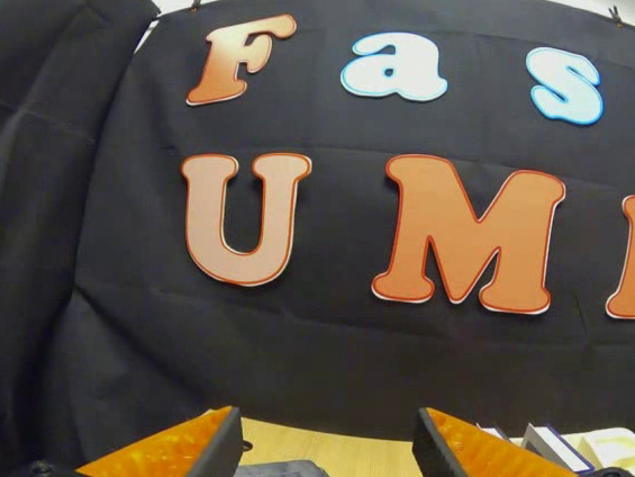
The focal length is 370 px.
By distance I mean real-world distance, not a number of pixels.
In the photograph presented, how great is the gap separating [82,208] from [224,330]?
1.734ft

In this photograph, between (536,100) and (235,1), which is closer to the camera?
(536,100)

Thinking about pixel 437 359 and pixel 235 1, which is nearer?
pixel 437 359

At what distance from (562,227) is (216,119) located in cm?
80.0

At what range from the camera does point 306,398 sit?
748mm

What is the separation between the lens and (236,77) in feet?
2.521

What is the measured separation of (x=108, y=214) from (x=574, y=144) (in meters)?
1.097

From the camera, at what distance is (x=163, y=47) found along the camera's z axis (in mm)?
818

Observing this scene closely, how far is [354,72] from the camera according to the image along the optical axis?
0.719 m

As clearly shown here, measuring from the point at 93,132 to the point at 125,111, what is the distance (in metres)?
0.105

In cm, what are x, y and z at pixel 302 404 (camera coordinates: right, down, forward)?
(-3.6, 43.4, 75.1)

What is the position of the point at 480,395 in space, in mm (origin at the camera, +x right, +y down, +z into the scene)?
(366, 395, 676)

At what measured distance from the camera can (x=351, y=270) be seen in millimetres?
704

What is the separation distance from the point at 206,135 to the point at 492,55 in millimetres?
694

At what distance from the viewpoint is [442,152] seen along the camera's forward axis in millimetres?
678

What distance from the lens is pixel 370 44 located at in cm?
72.2

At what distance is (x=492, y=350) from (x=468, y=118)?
0.557 m

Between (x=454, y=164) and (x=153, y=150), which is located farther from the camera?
(x=153, y=150)

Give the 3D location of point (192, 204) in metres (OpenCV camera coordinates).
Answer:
(-0.275, -0.088, 0.759)

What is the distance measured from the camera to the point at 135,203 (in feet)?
2.587

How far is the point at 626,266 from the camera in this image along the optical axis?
0.550 metres
